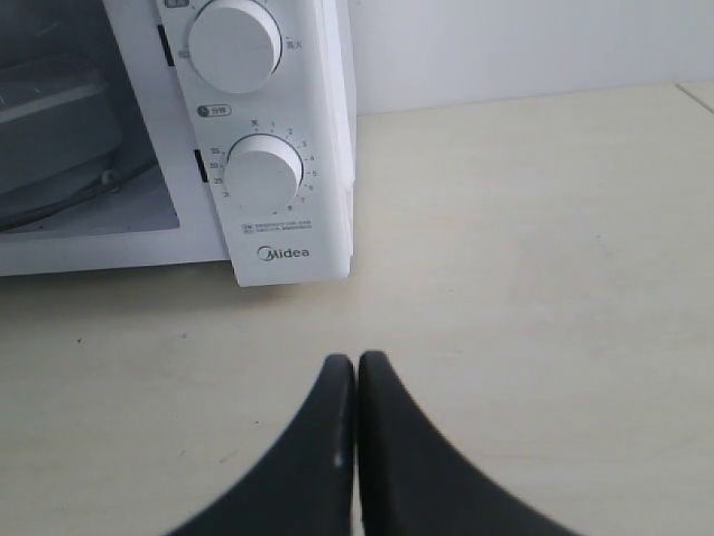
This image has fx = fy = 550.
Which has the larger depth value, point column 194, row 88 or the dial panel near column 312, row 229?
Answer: dial panel near column 312, row 229
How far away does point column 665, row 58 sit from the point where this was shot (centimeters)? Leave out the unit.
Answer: 59.2
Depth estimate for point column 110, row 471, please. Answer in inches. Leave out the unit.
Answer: 12.0
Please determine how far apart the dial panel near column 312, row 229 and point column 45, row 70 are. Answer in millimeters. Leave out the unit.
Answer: 282
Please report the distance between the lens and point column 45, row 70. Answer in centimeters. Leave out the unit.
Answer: 45.1
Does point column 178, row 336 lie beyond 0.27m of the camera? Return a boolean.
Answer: True
